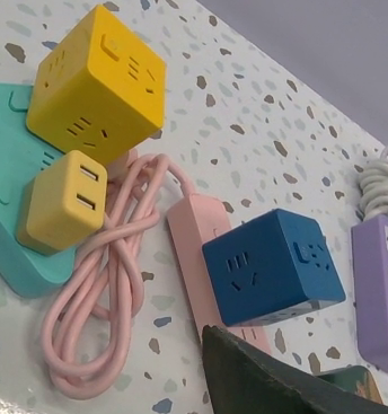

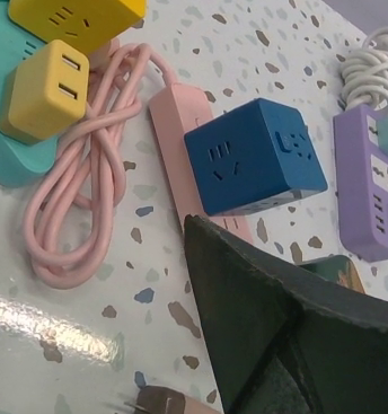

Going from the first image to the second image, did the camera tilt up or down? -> down
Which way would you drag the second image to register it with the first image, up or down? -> down
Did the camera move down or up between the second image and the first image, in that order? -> up
